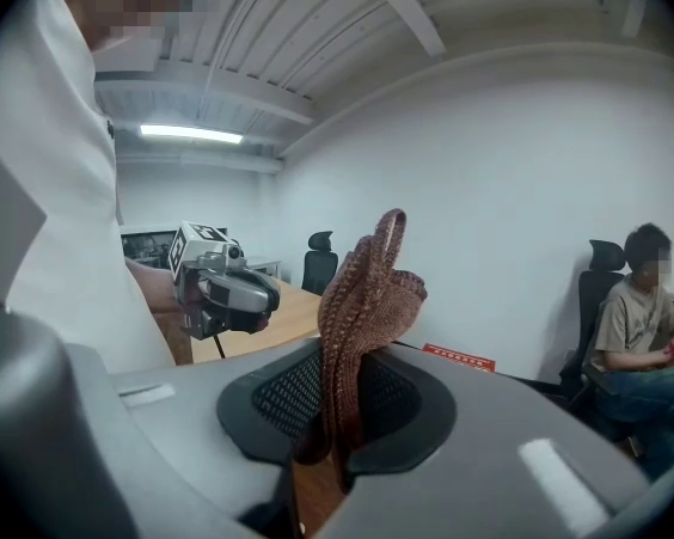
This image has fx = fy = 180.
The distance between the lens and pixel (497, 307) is 3.3 ft.
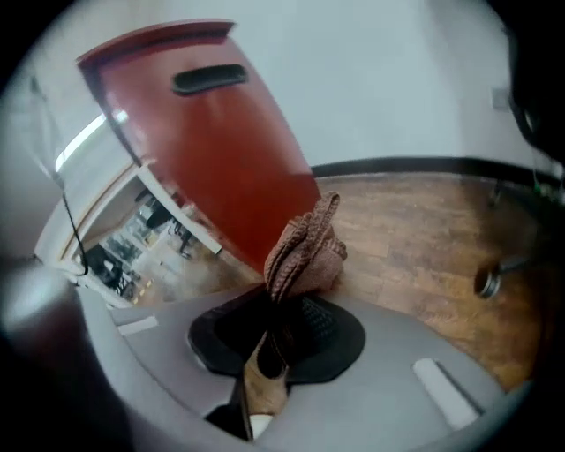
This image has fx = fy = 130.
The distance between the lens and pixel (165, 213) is 2.7 ft.
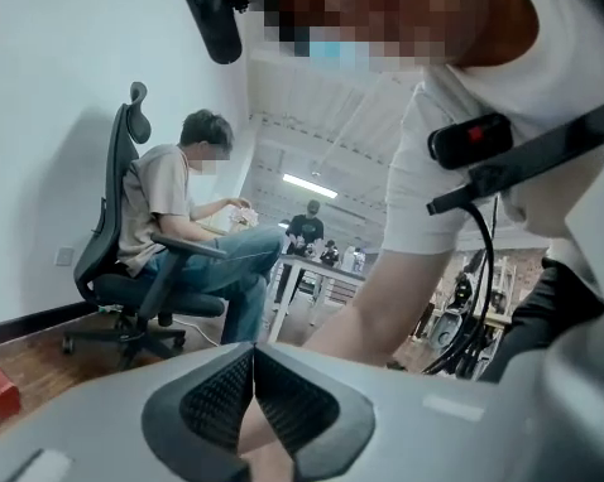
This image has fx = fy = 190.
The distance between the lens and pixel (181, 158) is 1.9 ft.
